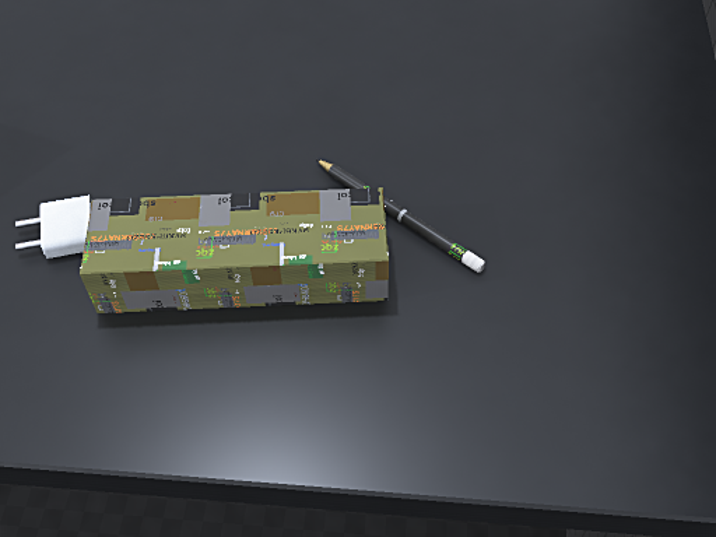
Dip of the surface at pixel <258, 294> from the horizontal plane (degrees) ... 90
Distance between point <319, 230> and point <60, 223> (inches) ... 6.8
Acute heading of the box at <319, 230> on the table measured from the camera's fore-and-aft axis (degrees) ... 88
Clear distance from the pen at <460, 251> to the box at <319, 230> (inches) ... 0.4
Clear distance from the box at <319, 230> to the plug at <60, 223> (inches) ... 0.2
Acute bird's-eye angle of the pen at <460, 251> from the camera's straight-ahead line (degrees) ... 48
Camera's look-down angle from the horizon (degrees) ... 54
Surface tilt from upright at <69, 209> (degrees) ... 90
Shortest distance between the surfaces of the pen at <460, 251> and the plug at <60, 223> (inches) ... 6.0
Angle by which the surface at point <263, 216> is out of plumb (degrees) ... 90
